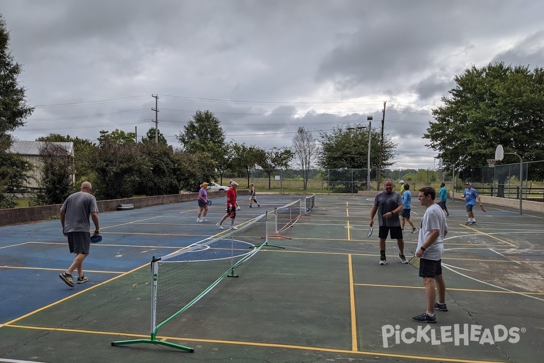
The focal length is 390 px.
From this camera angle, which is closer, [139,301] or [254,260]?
[139,301]

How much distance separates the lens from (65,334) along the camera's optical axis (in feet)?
16.4

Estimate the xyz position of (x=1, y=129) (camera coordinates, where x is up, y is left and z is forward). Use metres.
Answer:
(3.61, 18.80, 27.34)

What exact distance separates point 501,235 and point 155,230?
12940 mm

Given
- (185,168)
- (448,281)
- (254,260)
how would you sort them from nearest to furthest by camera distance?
1. (448,281)
2. (254,260)
3. (185,168)

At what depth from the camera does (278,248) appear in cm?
1129

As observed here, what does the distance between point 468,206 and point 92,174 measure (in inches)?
877

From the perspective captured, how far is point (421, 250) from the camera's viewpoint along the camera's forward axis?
18.0 ft

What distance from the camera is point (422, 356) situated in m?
4.45

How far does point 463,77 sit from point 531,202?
17.6m

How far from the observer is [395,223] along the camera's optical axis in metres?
9.06

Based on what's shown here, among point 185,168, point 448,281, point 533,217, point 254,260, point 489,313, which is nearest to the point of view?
point 489,313

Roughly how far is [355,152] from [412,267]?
4583cm

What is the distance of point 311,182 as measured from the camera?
5172 centimetres

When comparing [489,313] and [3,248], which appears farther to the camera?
[3,248]

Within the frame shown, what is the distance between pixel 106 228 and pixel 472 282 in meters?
13.1

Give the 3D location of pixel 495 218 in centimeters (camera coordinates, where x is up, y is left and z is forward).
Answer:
(-193, -1171, 2059)

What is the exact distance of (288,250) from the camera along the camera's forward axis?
11.1m

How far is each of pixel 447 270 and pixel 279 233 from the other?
6.63m

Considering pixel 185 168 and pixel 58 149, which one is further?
pixel 185 168

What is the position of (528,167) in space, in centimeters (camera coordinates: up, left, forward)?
(110, -2039, 3123)

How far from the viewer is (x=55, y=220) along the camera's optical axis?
1841 cm

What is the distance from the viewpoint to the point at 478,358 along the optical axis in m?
4.41
